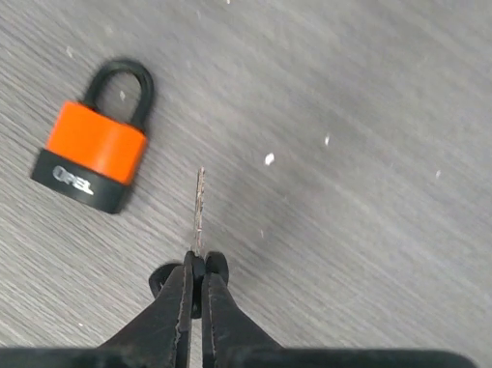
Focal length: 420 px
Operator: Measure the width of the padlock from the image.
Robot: Approximately 43 millimetres.
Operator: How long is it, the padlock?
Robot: Best guess, 72 millimetres.
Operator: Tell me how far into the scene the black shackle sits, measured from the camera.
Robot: Depth: 200 millimetres.
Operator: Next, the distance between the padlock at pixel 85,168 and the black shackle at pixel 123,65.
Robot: My estimate is 54 millimetres.
